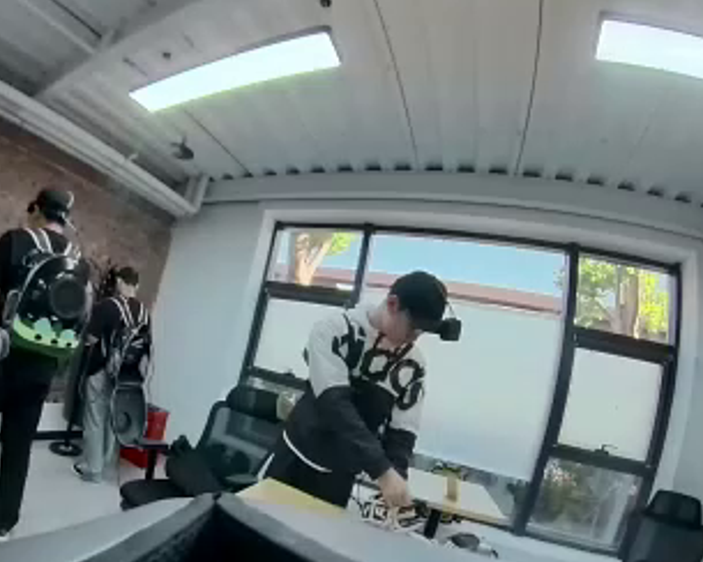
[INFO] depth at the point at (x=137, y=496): 1.180 m
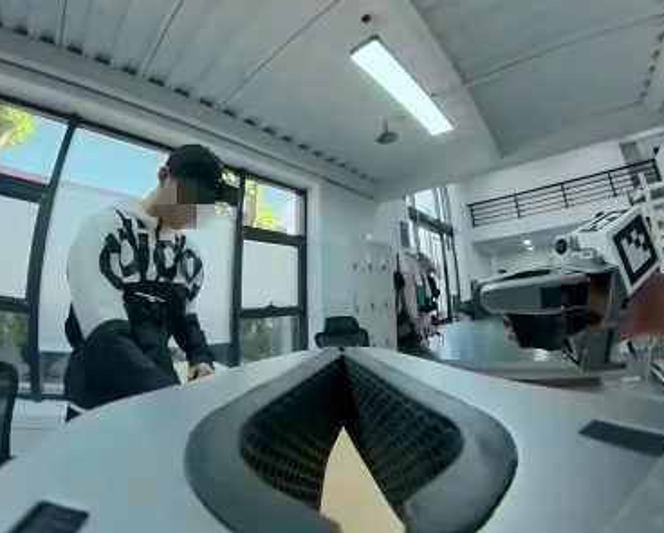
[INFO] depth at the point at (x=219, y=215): 2.658 m
